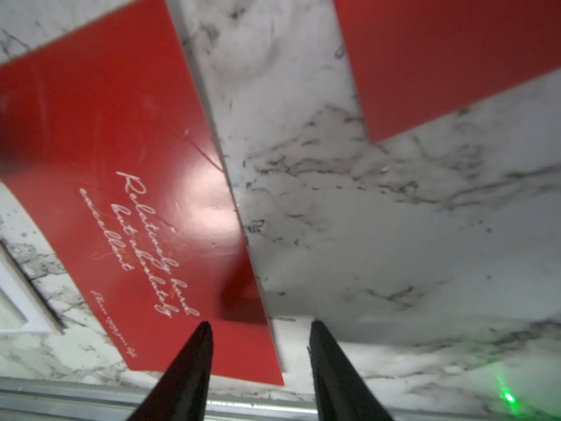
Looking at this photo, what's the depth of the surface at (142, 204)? 8.5 cm.
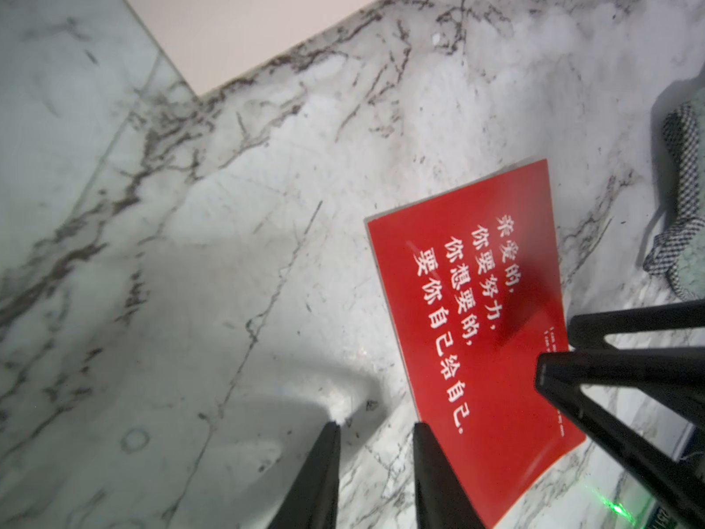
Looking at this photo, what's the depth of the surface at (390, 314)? 9.6 cm.
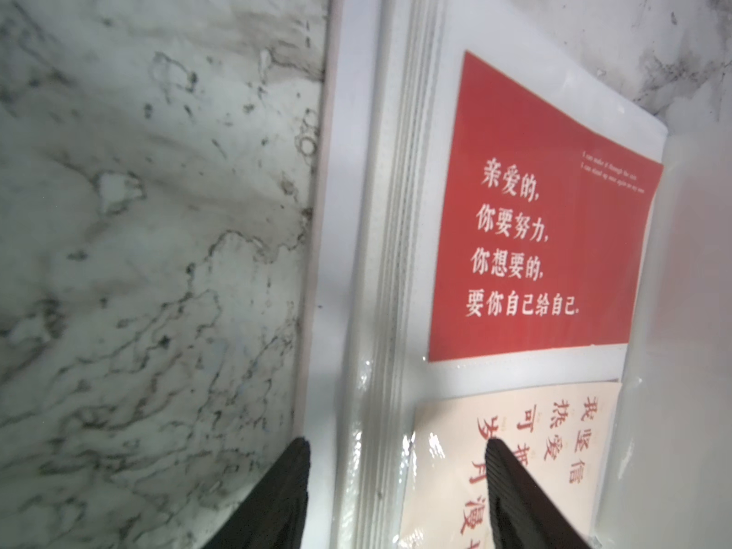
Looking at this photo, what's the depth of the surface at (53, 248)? 7.3 cm.
